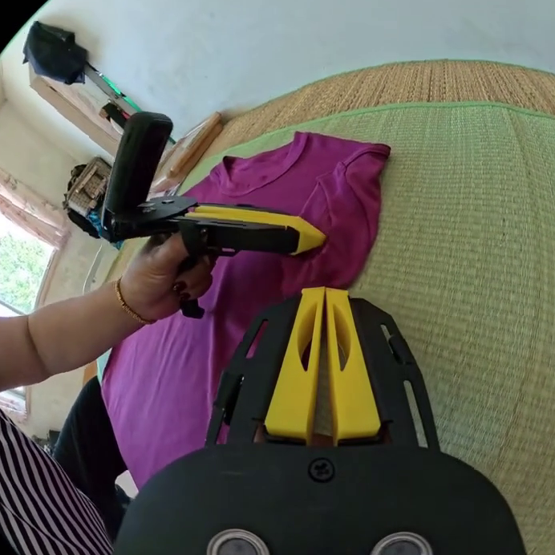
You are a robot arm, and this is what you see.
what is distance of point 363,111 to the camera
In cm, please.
28.5
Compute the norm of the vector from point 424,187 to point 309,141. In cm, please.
19.4
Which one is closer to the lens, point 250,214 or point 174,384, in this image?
point 250,214
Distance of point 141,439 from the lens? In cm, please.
25.7
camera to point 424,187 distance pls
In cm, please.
17.1
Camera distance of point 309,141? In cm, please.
29.8
